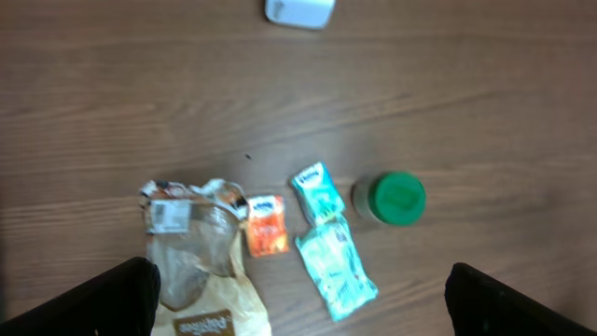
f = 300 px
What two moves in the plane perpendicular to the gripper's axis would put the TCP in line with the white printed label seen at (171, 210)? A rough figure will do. 16 centimetres left, 13 centimetres down
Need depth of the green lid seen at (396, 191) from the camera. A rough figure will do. 36 centimetres
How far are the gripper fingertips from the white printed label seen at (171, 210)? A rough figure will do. 31 centimetres
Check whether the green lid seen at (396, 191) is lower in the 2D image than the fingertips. No
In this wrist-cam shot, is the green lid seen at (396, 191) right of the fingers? Yes
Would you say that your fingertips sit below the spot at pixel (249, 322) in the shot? No
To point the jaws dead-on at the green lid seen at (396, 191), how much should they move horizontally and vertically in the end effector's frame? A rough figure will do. 12 centimetres right, 11 centimetres down
